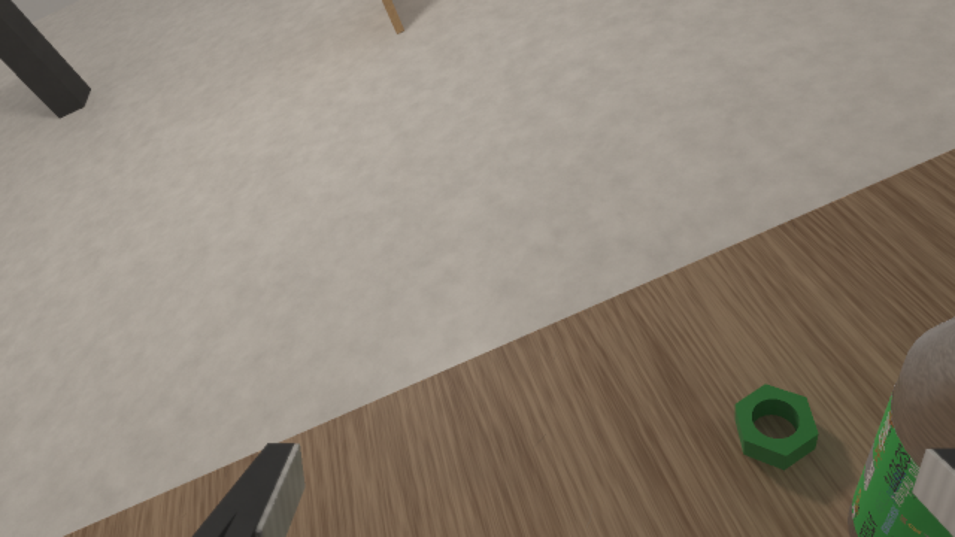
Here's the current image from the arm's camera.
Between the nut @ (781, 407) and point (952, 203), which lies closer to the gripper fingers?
nut @ (781, 407)
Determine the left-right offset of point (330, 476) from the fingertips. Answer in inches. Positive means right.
-4.3
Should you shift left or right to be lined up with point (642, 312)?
right
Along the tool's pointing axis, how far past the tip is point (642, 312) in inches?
10.0
